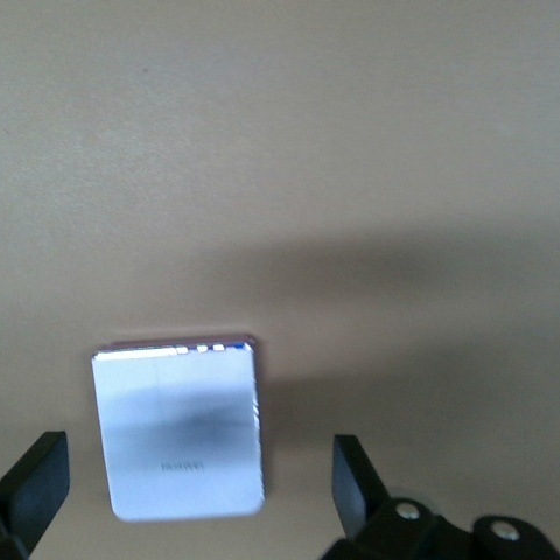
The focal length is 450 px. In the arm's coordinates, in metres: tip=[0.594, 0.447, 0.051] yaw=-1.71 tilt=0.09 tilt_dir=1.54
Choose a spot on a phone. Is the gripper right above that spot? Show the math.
Phone: pixel (180, 427)
Going straight down, the gripper lands at: (218, 403)
Offset right in the picture ≈ -0.018 m
Offset up in the picture ≈ -0.012 m
Picture right, in the arm's axes = (cos(yaw), sin(yaw)) = (cos(-1.71), sin(-1.71)) = (-0.139, -0.990)
Picture up, in the arm's axes = (-sin(yaw), cos(yaw)) = (0.990, -0.139)
Move = offset right × picture right + offset up × picture up = -0.018 × (-0.139, -0.990) + (-0.012) × (0.990, -0.139) = (-0.009, 0.019) m
Goal = tip + move = (0.594, 0.447) + (-0.009, 0.019) = (0.585, 0.466) m
Distance to move = √((-0.009)² + 0.019²) = 0.021 m
Lined up (within 0.02 m)? 0.021 ≥ 0.02, so no
